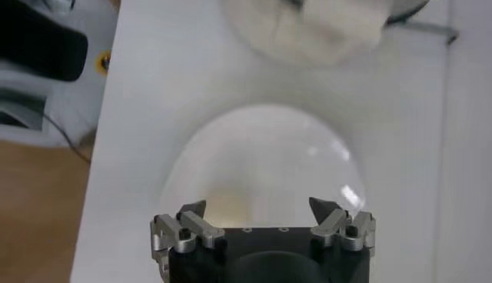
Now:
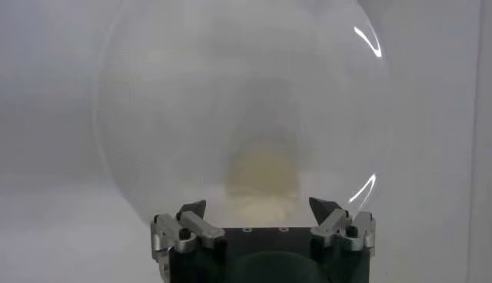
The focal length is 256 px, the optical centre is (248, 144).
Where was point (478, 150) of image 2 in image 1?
[437, 250]
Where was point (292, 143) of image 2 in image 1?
hidden
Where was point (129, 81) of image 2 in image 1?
[185, 184]
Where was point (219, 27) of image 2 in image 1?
[246, 151]
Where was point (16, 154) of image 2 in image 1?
[110, 223]
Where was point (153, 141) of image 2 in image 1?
hidden
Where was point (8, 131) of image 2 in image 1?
[109, 209]
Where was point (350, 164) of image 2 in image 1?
hidden
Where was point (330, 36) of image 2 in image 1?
[321, 160]
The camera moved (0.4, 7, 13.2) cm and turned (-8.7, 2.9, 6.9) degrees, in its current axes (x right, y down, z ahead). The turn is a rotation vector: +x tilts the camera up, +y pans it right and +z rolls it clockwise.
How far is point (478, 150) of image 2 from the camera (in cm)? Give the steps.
Same point in image 1: (437, 250)
Lens distortion: small
Without the rotation = (437, 250) rotated by (8.7, -2.9, -6.9) degrees = (419, 184)
Shift in x = 419 − 478 = -59 px
Pixels from centre = 419 − 248 = 171 px
Depth = (focal length × move right − pixels from centre × move ahead) ÷ shift = (256 × 0.4 − 171 × 13.2) ÷ (-59) = (102.4 − 2257.2) ÷ (-59) = -2154.8 ÷ (-59) = 36.5 cm
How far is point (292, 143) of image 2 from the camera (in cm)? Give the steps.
Same point in image 1: hidden, so can't triangulate
Estimated depth ≈ 28.3 cm
